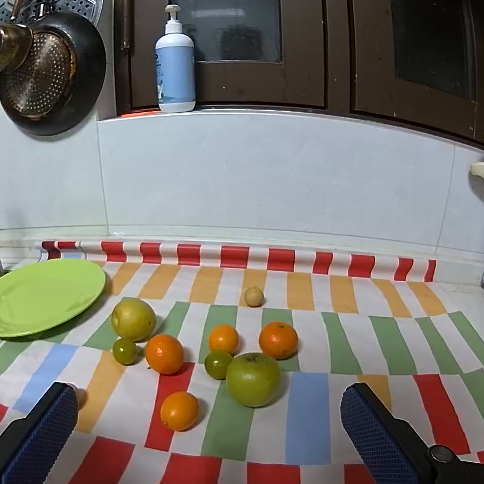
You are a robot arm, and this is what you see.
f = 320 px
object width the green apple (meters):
0.048
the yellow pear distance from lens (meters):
0.346
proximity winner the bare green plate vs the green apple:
green apple
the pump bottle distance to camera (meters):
0.407
